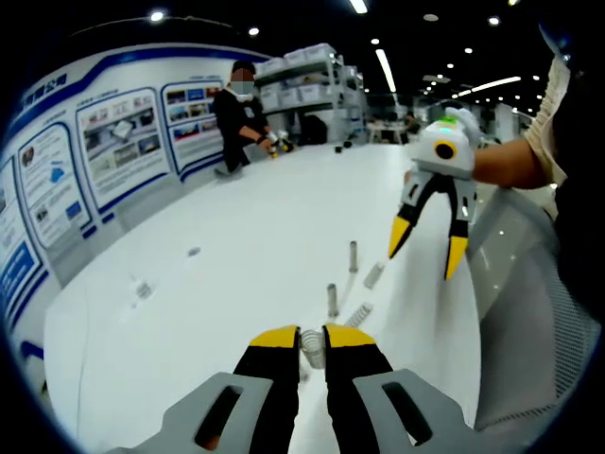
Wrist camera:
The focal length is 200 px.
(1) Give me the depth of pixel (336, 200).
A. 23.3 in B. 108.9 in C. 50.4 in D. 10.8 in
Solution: A
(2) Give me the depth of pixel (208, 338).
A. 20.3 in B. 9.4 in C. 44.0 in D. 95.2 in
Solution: B
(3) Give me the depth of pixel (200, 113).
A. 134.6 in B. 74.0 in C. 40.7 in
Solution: B
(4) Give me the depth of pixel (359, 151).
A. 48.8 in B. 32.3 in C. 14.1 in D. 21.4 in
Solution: A
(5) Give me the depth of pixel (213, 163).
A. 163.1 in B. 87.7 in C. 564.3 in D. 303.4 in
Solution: B
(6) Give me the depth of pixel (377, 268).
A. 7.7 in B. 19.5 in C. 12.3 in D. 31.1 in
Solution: C
